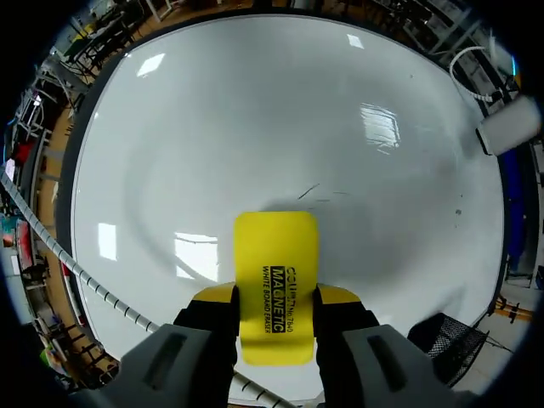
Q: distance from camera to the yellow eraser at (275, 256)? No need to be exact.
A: About 92 mm from the camera.
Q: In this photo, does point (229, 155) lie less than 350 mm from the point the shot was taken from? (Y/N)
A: Y.
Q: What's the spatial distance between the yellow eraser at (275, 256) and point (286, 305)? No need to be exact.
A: Around 29 mm, point to point.
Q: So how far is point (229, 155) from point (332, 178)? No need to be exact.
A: Just about 90 mm.
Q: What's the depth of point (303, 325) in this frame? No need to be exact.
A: Close to 87 mm.
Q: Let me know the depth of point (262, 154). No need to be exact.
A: Approximately 145 mm.
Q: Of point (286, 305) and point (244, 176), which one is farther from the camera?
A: Point (244, 176) lies farther out.
